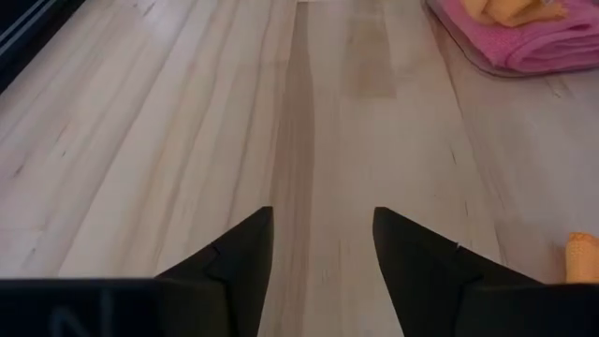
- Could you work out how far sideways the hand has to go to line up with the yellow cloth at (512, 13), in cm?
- Right by 14.9 centimetres
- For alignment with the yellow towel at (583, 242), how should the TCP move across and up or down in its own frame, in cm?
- Right by 13.7 centimetres, down by 3.4 centimetres
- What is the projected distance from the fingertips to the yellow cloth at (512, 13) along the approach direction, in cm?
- ~15.8 centimetres
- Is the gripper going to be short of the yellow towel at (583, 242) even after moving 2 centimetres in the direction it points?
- Yes
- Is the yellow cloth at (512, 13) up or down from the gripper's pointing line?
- Up
